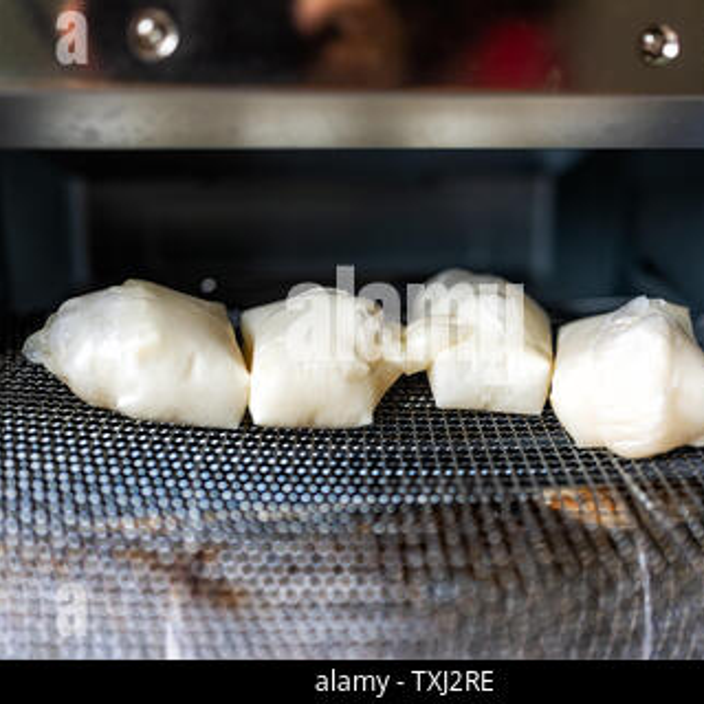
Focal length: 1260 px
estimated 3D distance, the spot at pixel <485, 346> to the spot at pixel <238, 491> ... 7.1 centimetres
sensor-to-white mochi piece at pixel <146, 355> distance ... 29.3 centimetres
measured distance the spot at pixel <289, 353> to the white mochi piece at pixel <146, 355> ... 3.3 centimetres
